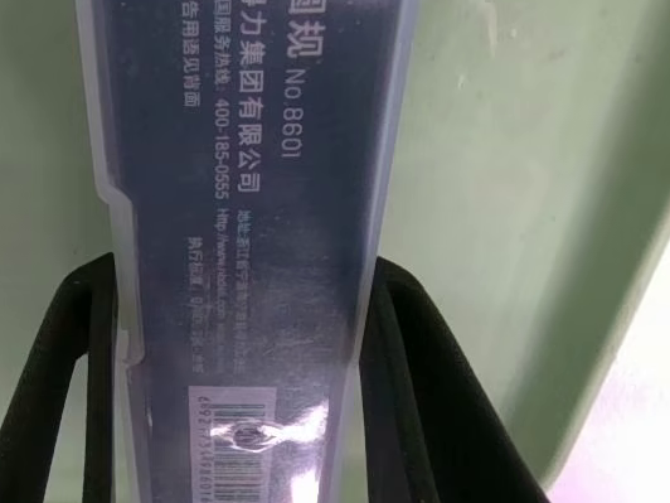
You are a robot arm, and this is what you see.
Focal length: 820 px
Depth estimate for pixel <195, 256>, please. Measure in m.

The camera is 0.102 meters from pixel <195, 256>.

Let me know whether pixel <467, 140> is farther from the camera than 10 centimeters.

Yes

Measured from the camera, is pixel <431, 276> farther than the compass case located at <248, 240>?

Yes

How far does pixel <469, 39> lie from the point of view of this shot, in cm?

It's 12.1 centimeters away.

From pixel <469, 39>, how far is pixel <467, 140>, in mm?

Close to 16 millimeters.

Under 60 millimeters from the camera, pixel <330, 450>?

No

